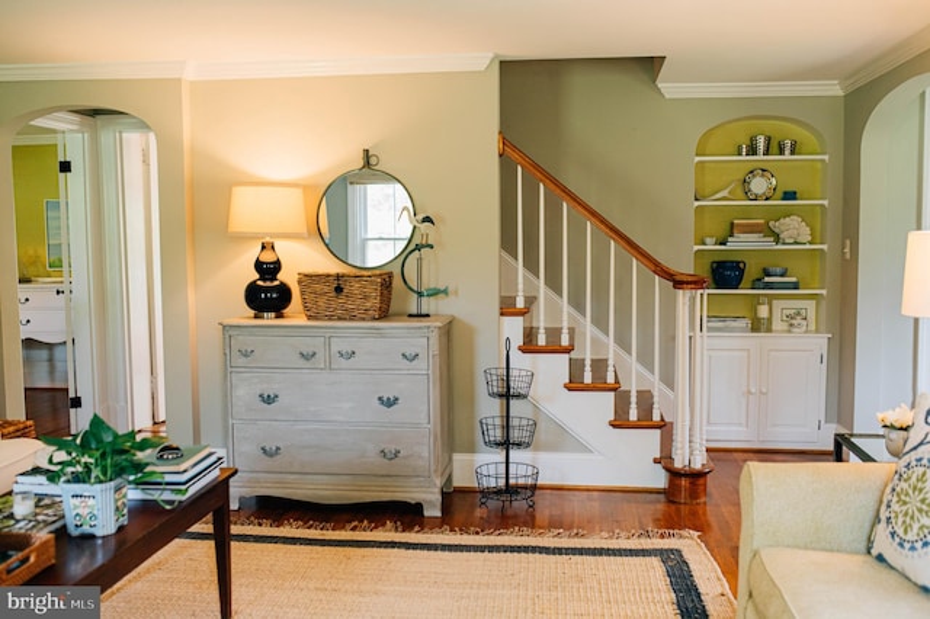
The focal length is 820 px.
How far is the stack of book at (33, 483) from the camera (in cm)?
230.5
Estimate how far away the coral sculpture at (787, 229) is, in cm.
516.4
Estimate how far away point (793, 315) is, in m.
5.25
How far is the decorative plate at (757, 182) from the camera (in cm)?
525.0
